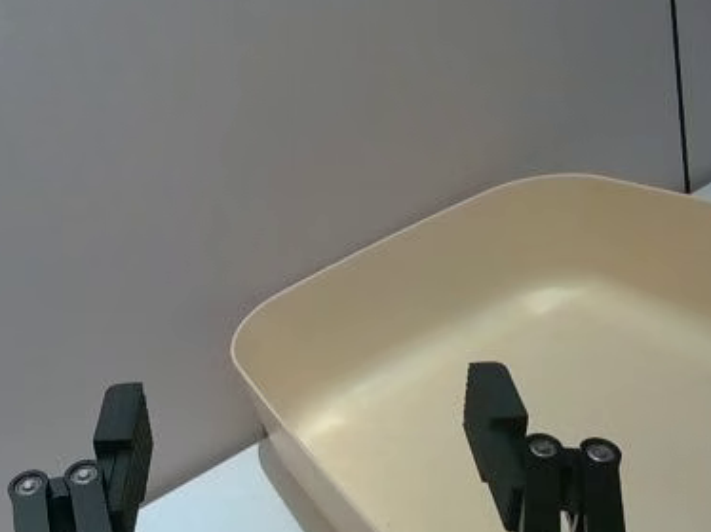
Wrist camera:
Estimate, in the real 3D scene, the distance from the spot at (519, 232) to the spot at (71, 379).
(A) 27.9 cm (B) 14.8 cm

(A)

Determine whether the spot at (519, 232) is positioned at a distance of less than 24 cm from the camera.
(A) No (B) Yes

(A)

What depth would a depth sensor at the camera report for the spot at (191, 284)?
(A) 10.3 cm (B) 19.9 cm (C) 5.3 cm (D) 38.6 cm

(D)

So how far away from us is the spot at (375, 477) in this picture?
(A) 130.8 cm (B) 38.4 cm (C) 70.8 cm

(B)

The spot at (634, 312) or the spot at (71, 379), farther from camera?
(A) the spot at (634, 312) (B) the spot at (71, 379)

(A)

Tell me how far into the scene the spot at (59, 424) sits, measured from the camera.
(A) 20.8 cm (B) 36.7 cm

(B)

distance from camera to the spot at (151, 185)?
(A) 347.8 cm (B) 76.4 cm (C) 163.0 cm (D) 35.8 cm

(D)

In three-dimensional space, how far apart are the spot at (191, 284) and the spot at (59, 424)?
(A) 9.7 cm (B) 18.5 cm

(A)

